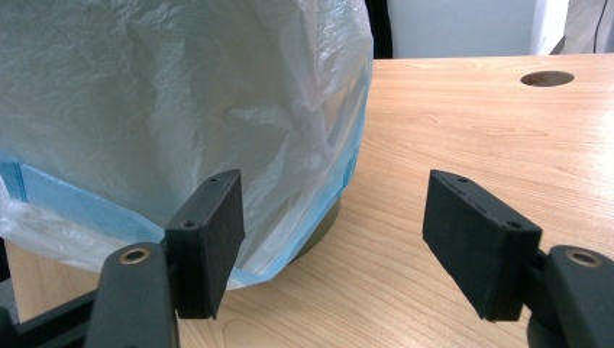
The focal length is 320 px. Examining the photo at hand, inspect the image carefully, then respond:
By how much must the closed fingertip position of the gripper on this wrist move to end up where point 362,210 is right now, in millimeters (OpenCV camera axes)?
(36, 23, 136)

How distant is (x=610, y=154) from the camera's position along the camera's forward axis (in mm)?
236

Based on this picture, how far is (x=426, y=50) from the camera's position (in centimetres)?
176.8

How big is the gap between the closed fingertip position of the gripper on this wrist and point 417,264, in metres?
0.115

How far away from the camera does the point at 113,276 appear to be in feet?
0.201

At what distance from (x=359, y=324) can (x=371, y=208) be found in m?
0.097

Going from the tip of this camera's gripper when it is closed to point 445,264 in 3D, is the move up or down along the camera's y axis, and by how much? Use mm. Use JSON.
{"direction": "down", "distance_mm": 20}

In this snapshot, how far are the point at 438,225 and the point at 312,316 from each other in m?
0.117

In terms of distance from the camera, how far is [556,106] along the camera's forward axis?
30.9 centimetres

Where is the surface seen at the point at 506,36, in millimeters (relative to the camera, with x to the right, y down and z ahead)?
(971, -663, 1518)

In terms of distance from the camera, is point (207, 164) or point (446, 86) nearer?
point (207, 164)

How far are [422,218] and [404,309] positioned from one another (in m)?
0.075

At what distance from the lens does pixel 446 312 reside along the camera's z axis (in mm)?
167

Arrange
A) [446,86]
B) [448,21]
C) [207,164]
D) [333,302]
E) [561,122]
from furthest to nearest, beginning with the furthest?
[448,21] > [446,86] > [561,122] > [333,302] > [207,164]

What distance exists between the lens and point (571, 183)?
0.725 ft

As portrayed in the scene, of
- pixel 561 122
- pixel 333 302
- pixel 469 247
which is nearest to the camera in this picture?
pixel 469 247

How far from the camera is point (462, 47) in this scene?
5.423 feet

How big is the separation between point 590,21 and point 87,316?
10.399 ft

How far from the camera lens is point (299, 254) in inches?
8.73

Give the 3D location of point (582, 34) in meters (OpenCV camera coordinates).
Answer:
(1.808, -0.910, 2.049)

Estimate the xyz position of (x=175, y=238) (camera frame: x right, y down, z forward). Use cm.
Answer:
(-2.9, 1.4, 6.9)

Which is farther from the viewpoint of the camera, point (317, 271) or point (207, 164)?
point (317, 271)

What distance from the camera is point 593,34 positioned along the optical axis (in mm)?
2003

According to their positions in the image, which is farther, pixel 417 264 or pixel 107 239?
pixel 417 264

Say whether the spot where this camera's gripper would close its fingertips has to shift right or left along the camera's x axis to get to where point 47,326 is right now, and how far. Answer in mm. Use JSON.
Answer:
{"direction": "left", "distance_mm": 58}

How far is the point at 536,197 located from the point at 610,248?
0.166 feet

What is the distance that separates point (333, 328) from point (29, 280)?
0.282m
